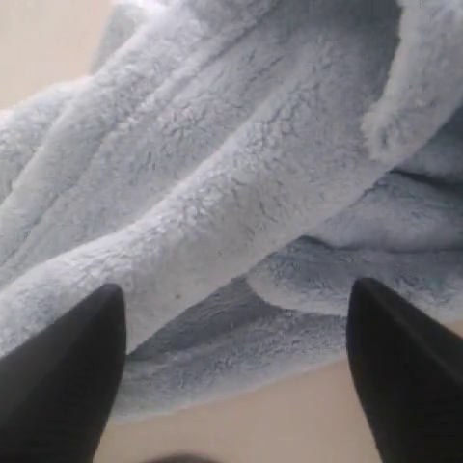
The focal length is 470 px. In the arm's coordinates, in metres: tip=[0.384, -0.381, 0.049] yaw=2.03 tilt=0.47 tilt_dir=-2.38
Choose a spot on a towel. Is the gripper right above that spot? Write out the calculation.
Towel: pixel (249, 156)
Spot straight below the gripper: (262, 312)
Error right in the picture ≈ 0.001 m
Error up in the picture ≈ 0.047 m
Picture right, in the arm's axes = (cos(yaw), sin(yaw)) = (cos(2.03), sin(2.03)) = (-0.443, 0.896)
Picture up, in the arm's axes = (-sin(yaw), cos(yaw)) = (-0.896, -0.443)
Move = error right · picture right + error up · picture up = 0.001 · (-0.443, 0.896) + 0.047 · (-0.896, -0.443) = (-0.043, -0.020) m
New position = tip + move = (0.384, -0.381) + (-0.043, -0.020) = (0.341, -0.401) m
Length of the move = √((-0.043)² + (-0.020)²) = 0.047 m
Lined up (within 0.02 m)? 0.047 ≥ 0.02, so no
